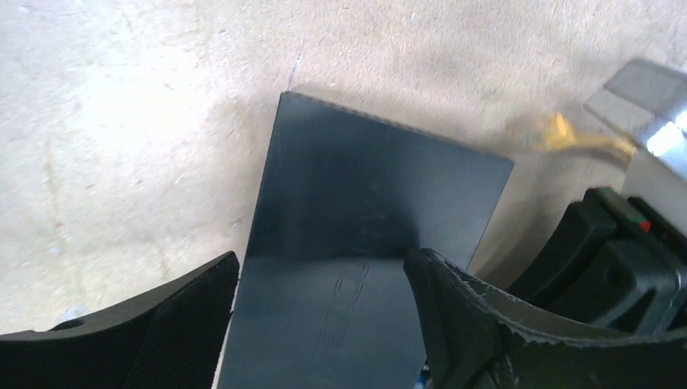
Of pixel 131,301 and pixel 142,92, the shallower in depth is pixel 131,301.
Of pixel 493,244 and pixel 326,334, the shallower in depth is pixel 326,334.
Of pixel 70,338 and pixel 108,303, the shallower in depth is pixel 70,338.
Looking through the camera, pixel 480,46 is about 16.4 cm away.
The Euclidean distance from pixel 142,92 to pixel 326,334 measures 13.2 cm.
